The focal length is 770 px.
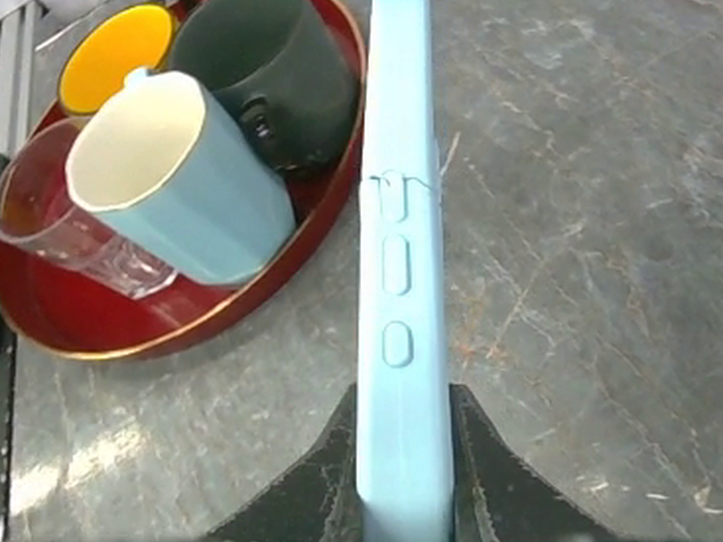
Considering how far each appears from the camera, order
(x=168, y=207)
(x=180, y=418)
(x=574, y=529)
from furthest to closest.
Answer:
1. (x=180, y=418)
2. (x=168, y=207)
3. (x=574, y=529)

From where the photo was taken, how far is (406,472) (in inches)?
3.58

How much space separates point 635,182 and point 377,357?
1.022ft

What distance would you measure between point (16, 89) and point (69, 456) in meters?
0.389

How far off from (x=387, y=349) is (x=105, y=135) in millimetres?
338

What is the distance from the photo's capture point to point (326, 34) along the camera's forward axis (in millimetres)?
438

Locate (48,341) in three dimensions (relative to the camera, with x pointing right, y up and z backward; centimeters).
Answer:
(-19.4, -4.5, -49.4)

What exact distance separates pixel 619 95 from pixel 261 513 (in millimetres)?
372

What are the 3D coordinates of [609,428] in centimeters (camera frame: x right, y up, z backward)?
(10.8, -6.9, -32.5)

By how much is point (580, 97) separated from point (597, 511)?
0.224m

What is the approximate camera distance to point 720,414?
30.6 cm

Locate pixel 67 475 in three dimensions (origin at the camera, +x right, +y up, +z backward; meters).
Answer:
(-0.172, -0.121, -0.462)

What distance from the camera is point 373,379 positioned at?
10.0cm

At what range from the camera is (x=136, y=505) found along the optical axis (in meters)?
0.427

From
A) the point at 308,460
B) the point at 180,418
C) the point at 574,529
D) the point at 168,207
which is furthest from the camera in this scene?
the point at 180,418

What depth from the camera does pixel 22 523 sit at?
0.460m

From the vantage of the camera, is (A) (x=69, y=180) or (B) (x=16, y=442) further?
(B) (x=16, y=442)

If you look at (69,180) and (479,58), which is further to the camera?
(479,58)

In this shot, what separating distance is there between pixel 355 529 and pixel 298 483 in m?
0.014

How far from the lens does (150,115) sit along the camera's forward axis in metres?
0.396

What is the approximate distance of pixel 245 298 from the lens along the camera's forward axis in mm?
438

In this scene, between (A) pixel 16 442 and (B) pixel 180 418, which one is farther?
(A) pixel 16 442

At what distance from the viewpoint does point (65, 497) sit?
454mm
